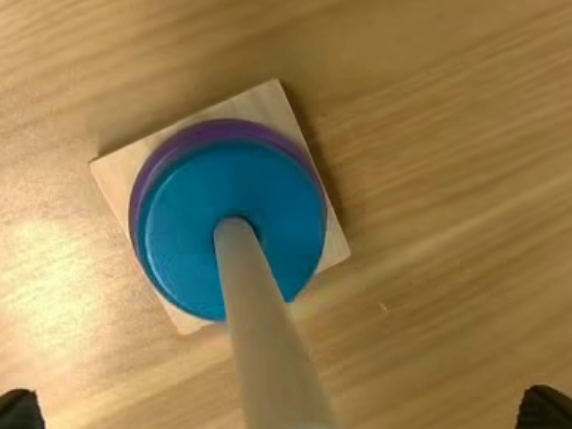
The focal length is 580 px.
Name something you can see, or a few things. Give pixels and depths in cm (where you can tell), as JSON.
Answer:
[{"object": "purple ring", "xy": [217, 133]}, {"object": "peg", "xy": [274, 370], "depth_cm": 9.5}]

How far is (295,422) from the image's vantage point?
0.266ft

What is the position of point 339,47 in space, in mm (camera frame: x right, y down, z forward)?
(23, -72, 252)

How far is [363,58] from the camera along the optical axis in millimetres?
255

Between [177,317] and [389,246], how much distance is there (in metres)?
0.10

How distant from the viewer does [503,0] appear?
0.854ft

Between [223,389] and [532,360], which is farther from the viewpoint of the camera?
[532,360]

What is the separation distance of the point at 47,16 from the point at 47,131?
4.6 centimetres

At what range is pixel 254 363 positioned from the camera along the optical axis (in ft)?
0.33

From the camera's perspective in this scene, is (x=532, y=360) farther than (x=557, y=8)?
Yes

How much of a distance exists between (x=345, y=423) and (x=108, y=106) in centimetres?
19.4

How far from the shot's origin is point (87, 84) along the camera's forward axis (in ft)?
0.78

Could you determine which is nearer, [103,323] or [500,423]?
[103,323]

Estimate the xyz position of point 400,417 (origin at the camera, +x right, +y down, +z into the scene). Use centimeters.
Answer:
(6.0, 10.7, 30.1)

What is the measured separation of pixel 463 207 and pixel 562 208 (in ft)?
0.17

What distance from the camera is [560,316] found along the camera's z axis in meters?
0.30

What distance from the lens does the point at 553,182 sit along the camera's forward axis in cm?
28.5

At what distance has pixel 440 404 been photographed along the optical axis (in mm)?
304
